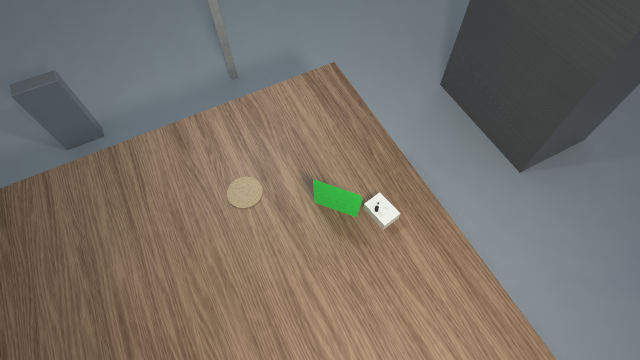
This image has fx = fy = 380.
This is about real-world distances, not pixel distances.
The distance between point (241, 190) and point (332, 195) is 24.6 cm.
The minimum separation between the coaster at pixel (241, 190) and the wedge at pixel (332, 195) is 13.5 cm.
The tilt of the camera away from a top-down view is 30°.
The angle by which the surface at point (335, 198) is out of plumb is 0°.
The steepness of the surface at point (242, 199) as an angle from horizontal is 0°.
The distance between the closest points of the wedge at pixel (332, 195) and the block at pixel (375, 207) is 0.9 cm.
